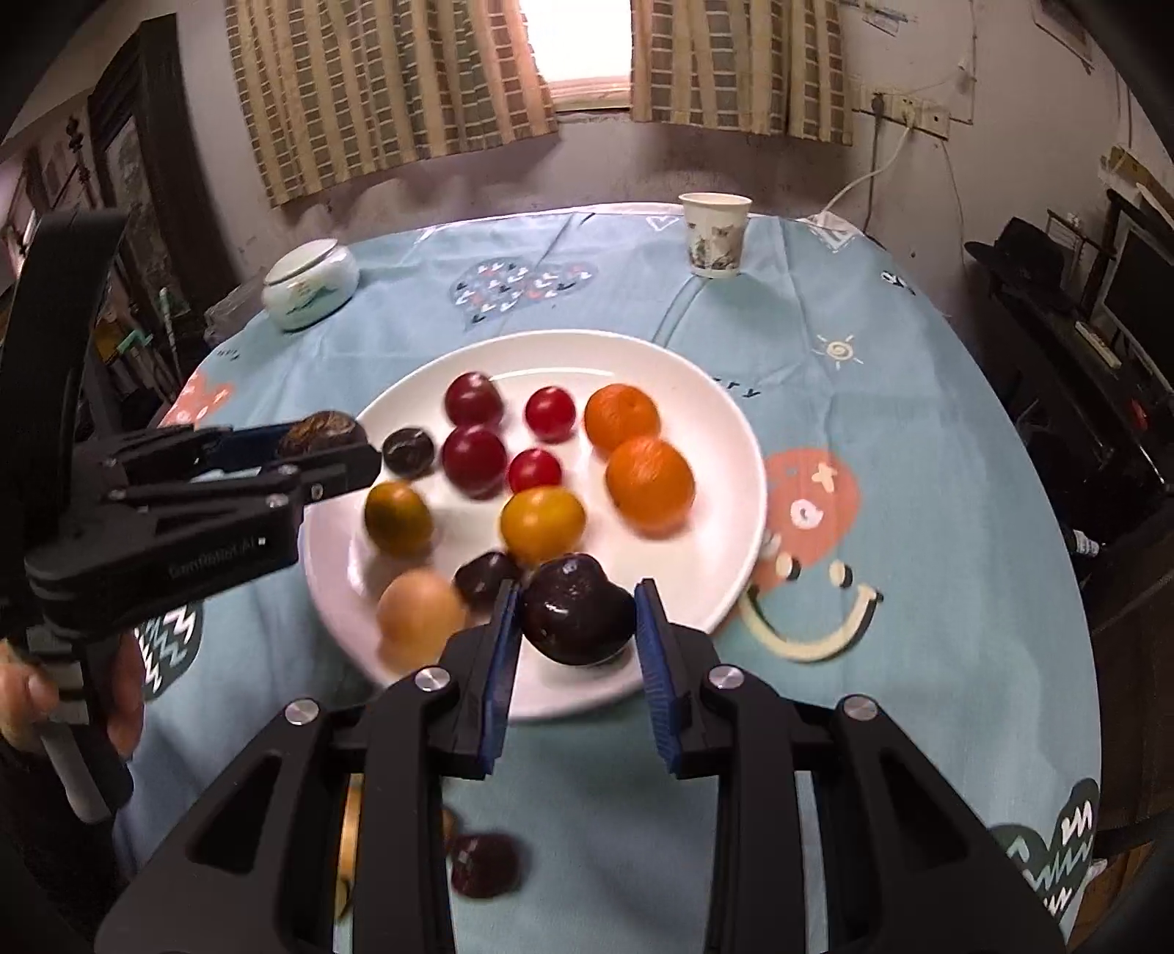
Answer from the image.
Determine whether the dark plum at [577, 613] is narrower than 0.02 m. no
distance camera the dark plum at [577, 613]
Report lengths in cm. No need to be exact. 11
